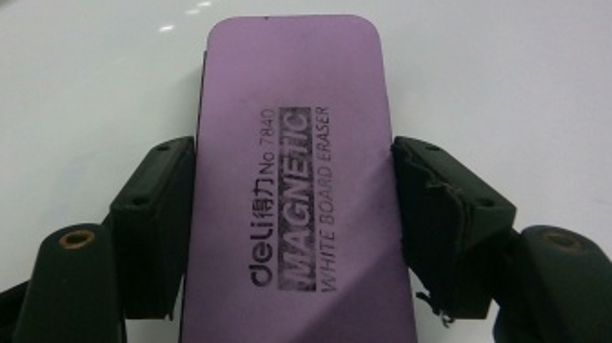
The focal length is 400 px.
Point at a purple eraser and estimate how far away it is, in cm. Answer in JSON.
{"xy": [296, 291], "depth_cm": 7.8}
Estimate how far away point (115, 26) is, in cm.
15.6
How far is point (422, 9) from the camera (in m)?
0.151
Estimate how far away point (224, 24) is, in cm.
10.4
